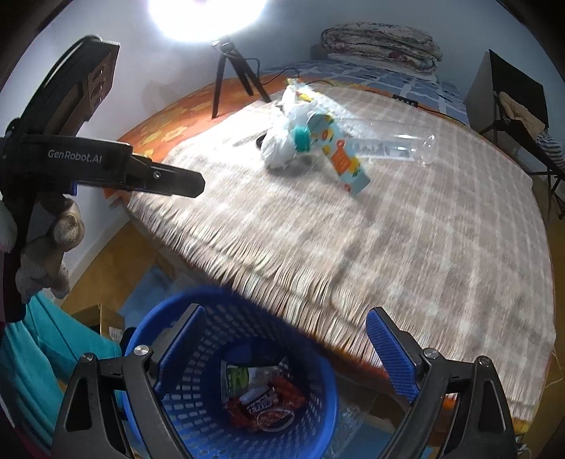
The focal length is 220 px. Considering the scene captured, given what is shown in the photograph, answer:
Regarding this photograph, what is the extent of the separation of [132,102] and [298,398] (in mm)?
1005

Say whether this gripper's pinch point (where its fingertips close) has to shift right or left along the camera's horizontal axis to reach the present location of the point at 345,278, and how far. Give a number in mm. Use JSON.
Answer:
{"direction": "right", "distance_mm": 50}

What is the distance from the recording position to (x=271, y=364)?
375 millimetres

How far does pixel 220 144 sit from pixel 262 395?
43.5cm

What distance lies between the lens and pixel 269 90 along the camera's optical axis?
493mm

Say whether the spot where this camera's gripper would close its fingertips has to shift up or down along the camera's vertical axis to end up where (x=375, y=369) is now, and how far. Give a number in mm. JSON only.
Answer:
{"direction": "down", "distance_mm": 57}

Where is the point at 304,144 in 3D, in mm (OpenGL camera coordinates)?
(24, 120, -239)

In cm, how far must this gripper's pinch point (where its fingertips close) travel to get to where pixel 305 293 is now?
4.3

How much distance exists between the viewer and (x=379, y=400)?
0.331 metres

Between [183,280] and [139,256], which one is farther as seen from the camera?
[139,256]

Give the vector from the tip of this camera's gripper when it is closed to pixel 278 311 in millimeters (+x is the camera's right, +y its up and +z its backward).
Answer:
(-6, -17, -40)

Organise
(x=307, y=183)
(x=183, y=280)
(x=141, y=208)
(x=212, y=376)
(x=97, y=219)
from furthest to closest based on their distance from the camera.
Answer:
(x=97, y=219) > (x=183, y=280) > (x=212, y=376) > (x=141, y=208) > (x=307, y=183)

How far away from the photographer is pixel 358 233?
0.196 meters

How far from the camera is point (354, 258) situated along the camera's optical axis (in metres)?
0.183

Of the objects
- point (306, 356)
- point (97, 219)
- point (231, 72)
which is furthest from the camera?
point (231, 72)

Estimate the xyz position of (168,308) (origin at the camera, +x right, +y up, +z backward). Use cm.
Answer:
(-14.2, -7.7, -23.3)

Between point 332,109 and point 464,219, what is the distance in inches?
9.69

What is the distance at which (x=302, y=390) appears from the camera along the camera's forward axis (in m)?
0.331

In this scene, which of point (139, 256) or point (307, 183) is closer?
point (307, 183)

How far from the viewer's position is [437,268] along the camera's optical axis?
0.166 metres

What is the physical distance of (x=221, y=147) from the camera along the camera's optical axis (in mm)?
306

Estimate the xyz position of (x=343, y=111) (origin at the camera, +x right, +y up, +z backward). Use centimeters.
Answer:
(9.1, 20.8, -28.2)

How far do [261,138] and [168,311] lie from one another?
0.274 m

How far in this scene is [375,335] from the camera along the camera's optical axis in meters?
0.093

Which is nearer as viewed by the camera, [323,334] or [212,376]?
[323,334]

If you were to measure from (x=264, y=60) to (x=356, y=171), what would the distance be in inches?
44.70

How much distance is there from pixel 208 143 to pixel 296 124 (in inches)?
6.27
